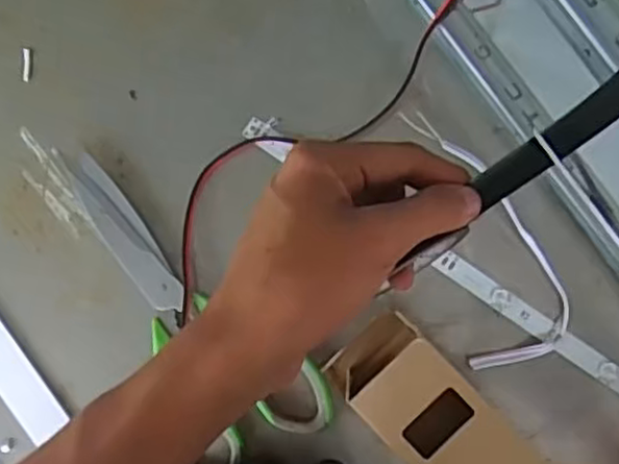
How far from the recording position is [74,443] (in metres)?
0.25

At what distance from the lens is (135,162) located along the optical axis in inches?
17.93

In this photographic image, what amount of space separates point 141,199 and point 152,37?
10.4 cm

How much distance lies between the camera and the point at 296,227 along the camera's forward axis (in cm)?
27.2

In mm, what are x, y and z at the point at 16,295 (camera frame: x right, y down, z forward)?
(-183, 40, 456)

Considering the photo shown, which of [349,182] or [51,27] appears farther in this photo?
[51,27]

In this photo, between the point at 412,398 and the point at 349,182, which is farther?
the point at 412,398

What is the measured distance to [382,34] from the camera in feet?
1.51

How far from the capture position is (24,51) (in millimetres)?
469

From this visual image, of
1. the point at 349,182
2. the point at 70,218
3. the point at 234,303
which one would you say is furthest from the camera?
the point at 70,218

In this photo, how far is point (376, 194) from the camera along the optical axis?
12.36 inches

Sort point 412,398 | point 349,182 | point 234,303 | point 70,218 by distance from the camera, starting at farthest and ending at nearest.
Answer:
point 70,218, point 412,398, point 349,182, point 234,303

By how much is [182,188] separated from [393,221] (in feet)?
0.65

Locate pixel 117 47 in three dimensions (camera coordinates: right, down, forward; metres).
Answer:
(-0.120, -0.115, 0.469)

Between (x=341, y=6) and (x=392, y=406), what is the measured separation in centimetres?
24.6

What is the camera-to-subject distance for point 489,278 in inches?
17.41

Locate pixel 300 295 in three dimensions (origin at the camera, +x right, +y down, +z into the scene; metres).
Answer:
(-0.003, 0.023, 0.264)

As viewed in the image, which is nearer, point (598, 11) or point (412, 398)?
point (598, 11)

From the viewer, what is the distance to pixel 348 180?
0.970ft

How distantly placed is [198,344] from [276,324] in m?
0.03

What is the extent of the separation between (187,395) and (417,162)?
136 millimetres

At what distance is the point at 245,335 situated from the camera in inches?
10.14

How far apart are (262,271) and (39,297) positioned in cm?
24.3
